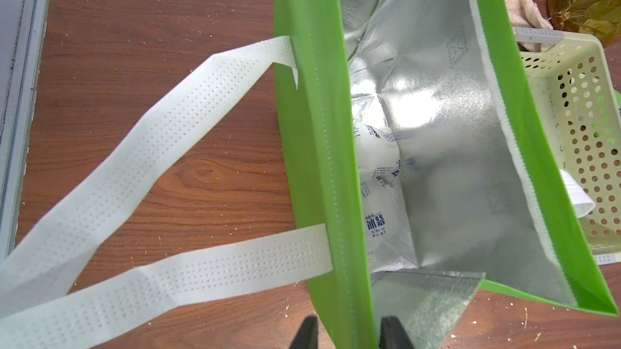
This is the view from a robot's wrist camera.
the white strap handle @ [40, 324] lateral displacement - Left: 9.4 centimeters.
